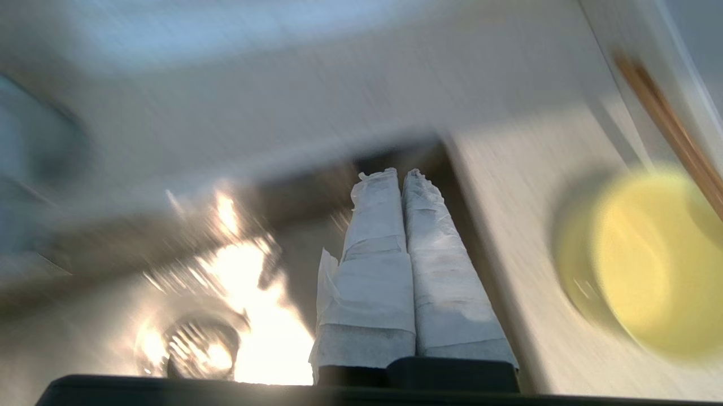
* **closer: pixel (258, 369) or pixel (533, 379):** pixel (533, 379)
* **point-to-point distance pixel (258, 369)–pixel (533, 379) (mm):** 301
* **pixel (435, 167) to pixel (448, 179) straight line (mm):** 16
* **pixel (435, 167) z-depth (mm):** 302
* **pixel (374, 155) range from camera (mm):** 285
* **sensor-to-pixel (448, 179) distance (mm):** 293
